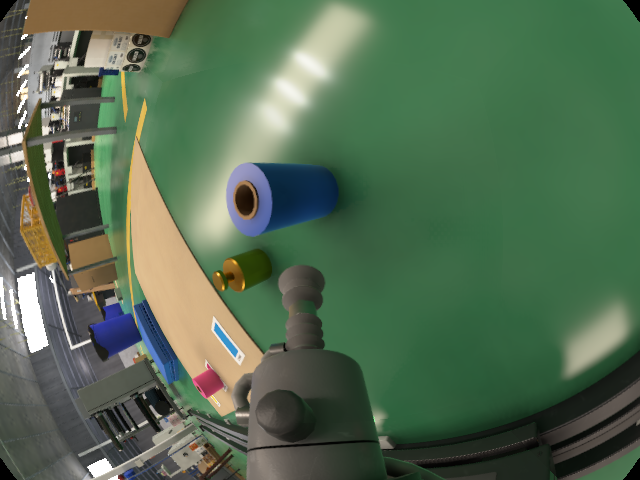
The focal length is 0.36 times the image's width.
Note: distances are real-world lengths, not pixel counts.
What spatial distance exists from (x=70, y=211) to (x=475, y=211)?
5.684 m

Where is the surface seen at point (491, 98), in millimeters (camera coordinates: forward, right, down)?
(134, 145, -120)

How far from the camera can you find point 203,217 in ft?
1.368

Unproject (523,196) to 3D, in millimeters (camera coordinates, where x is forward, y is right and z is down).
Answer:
(140, 170, -36)

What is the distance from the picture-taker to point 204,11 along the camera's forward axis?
1.006ft

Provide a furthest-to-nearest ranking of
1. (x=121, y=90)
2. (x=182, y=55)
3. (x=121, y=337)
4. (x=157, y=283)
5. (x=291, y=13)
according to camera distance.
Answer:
1. (x=121, y=337)
2. (x=121, y=90)
3. (x=157, y=283)
4. (x=182, y=55)
5. (x=291, y=13)

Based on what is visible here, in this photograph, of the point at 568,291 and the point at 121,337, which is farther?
the point at 121,337

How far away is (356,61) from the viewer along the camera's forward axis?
190 millimetres

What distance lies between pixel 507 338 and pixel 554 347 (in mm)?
63

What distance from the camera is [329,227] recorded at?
0.847 feet

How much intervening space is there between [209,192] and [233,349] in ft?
1.152

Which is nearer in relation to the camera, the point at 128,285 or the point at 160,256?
the point at 160,256

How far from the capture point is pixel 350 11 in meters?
0.172

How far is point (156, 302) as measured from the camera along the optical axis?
2.936ft

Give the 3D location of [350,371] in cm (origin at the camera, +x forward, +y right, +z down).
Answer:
(6.3, 0.9, 4.0)

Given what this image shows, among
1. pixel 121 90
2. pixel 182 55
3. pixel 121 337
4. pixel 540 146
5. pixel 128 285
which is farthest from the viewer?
pixel 121 337

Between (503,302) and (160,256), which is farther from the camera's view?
(160,256)

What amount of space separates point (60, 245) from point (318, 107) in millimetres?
3005

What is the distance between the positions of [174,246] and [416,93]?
0.624 m

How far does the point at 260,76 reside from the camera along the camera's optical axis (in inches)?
10.34

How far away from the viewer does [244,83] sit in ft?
0.925

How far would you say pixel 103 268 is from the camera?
2.315 meters

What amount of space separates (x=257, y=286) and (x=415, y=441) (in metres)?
0.373
